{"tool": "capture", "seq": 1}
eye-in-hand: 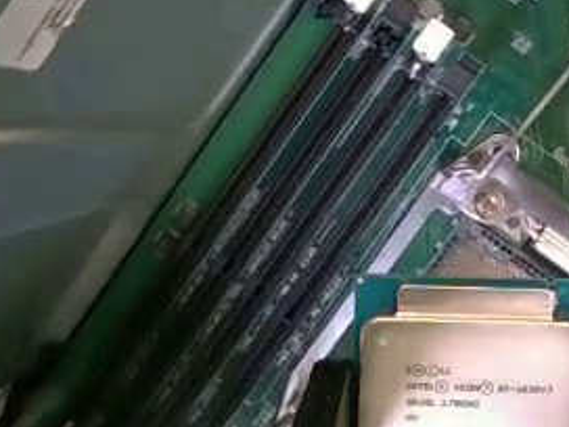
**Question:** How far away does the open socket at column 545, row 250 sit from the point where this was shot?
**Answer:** Roughly 20 cm.

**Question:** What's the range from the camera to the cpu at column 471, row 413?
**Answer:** Roughly 14 cm.

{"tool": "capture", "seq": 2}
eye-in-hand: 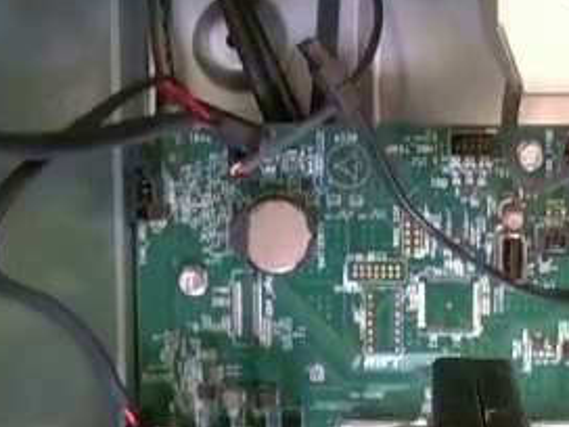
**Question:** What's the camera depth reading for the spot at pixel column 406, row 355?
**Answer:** Roughly 24 cm.

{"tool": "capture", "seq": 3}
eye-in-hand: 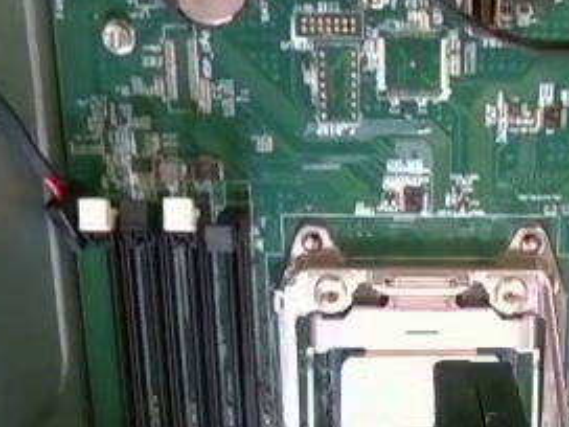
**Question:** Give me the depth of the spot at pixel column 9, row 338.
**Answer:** Roughly 20 cm.

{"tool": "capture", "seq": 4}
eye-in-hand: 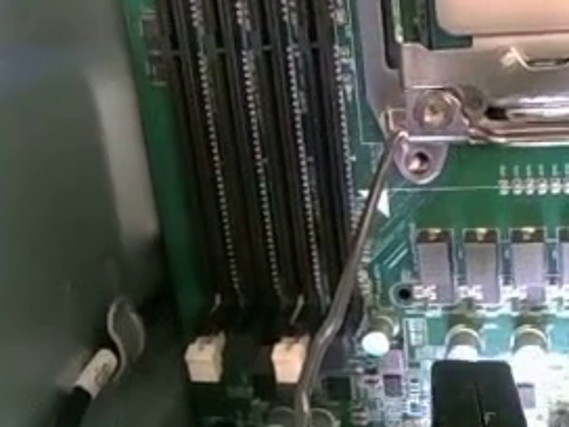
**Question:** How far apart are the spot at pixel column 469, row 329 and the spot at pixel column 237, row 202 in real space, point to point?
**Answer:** Roughly 6 cm.

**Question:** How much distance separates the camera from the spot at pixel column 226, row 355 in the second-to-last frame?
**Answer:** Roughly 23 cm.

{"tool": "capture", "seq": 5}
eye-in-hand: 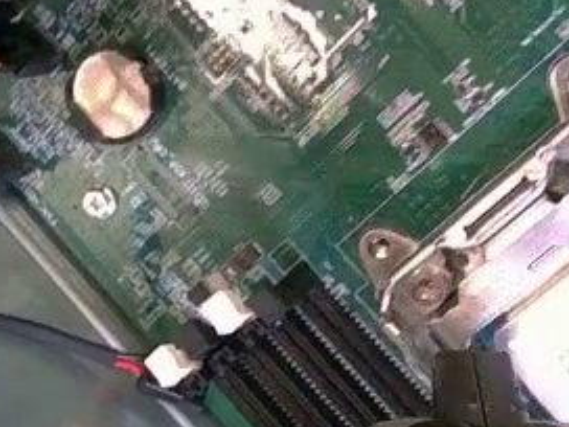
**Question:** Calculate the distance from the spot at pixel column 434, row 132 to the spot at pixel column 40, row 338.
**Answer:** Roughly 10 cm.

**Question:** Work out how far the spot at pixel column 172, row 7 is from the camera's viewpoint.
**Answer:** Roughly 19 cm.

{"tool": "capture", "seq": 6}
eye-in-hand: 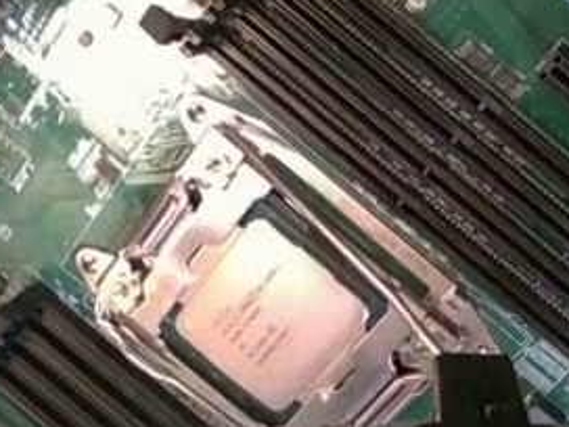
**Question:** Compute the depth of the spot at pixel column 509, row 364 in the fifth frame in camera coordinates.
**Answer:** Roughly 14 cm.

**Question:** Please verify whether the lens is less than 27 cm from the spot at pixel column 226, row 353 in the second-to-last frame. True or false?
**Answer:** True.

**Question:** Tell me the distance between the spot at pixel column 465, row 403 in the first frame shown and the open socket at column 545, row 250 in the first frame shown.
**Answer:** Roughly 7 cm.

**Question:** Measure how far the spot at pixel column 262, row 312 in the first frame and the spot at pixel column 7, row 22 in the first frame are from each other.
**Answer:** Roughly 13 cm.

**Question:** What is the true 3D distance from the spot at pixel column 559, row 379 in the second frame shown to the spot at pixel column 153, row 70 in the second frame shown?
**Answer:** Roughly 15 cm.

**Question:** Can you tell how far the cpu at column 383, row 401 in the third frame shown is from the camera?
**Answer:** Roughly 22 cm.

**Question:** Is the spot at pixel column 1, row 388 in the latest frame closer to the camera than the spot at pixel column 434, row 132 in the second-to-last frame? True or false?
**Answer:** False.

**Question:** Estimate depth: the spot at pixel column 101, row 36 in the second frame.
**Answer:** Roughly 22 cm.

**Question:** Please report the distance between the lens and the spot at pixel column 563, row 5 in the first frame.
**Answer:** Roughly 20 cm.

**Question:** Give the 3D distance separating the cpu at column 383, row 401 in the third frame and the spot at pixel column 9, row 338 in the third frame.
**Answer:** Roughly 9 cm.

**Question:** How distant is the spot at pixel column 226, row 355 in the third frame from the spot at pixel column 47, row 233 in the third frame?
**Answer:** Roughly 6 cm.

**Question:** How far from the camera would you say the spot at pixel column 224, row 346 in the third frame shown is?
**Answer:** Roughly 23 cm.

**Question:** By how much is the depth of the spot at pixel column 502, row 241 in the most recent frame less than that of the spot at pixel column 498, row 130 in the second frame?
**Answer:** 3 cm.

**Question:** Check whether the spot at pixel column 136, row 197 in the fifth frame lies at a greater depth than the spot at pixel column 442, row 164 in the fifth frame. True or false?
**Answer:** True.

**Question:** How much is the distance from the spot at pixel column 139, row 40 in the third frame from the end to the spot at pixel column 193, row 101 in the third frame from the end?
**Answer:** Roughly 2 cm.

